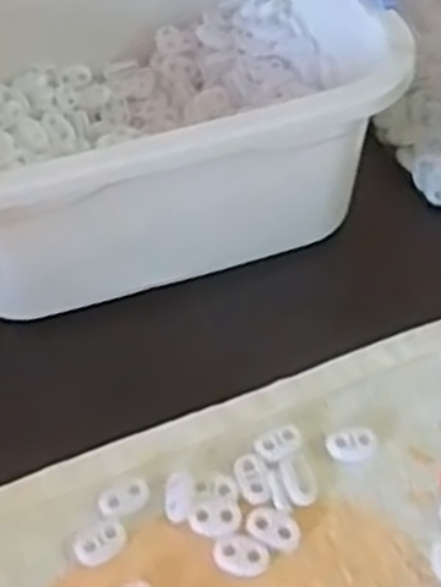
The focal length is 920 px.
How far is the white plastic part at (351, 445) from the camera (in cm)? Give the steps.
Edge pixels: (324, 443), (377, 443)
True size ~ 2.3 cm
Size in the image = 377 - 324 = 53 px
Distance from the camera = focal length * true size / size in the image = 920 * 2.3 / 53 = 39.9 cm
